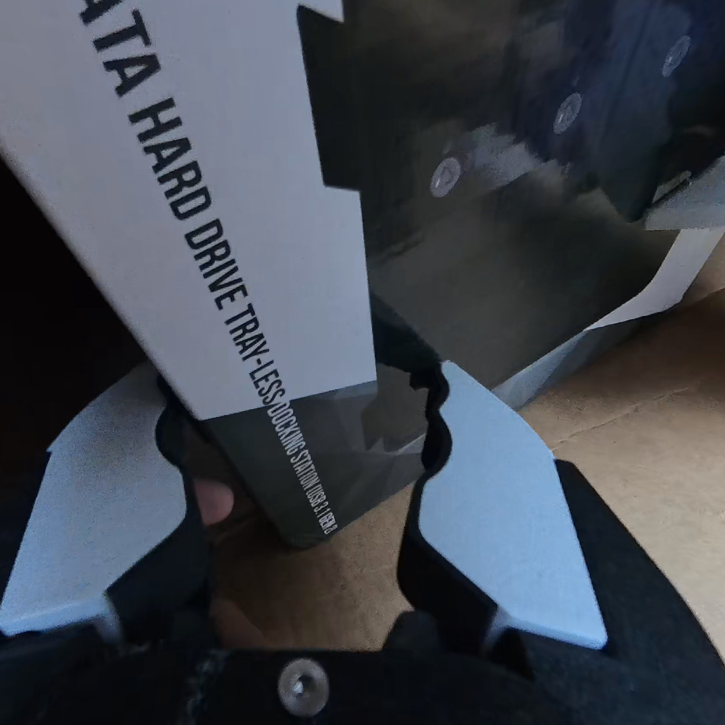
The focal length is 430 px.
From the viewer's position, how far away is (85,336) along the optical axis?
163mm

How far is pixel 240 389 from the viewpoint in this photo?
0.099m

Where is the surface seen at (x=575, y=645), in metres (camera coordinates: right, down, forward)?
(0.028, 0.038, 0.059)

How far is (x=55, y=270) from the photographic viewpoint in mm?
145

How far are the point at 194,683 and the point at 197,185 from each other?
6.9 centimetres

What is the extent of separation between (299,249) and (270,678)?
7.1 cm

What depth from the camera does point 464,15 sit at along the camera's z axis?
0.080m

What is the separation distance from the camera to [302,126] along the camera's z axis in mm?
72

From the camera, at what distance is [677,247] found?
19.6 cm

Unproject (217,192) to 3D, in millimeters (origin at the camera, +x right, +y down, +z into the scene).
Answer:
(-25, -28, 69)

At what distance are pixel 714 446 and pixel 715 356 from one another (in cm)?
5.5

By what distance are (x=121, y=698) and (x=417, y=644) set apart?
0.036m

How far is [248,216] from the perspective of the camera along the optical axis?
0.246 feet

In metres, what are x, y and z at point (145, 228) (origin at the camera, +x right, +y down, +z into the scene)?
(-0.035, -0.021, 0.065)

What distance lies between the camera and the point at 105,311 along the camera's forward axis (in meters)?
0.163

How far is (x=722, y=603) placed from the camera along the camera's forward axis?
0.546 ft
